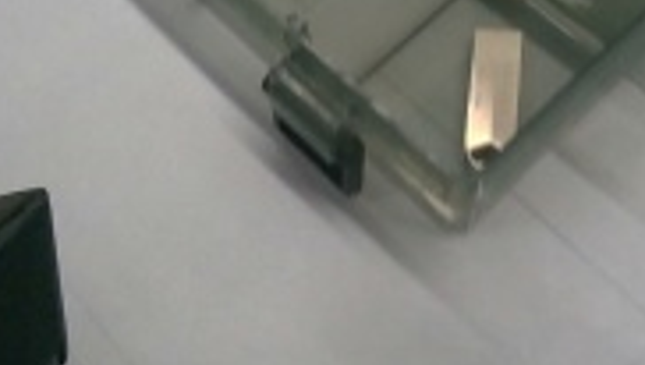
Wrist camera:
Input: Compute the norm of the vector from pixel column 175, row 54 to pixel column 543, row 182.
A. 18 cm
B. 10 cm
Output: B
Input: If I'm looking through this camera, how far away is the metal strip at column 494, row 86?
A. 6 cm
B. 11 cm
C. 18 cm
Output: C
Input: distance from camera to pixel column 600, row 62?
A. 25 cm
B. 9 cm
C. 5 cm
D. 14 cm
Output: D
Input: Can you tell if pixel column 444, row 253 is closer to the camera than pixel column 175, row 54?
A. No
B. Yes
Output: B
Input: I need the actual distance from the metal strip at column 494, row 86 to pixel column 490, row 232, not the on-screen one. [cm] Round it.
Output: 4 cm
